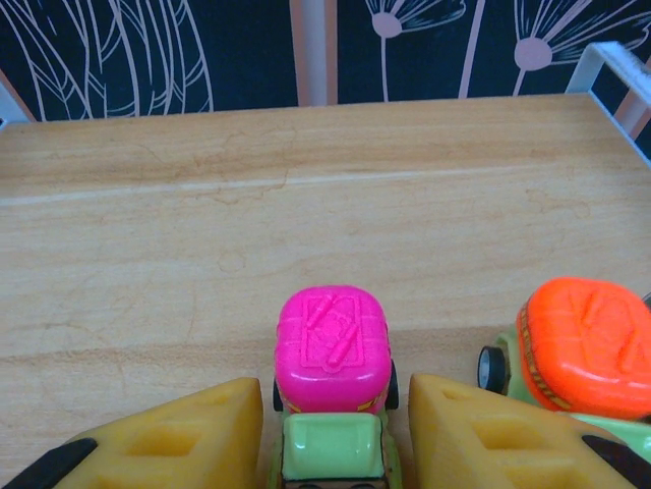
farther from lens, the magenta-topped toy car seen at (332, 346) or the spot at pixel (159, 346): spot at pixel (159, 346)
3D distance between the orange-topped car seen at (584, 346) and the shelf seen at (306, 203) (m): 0.104
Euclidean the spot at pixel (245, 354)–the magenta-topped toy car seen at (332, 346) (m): 0.045
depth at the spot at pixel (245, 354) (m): 0.119
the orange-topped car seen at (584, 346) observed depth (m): 0.080
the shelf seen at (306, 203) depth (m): 0.157
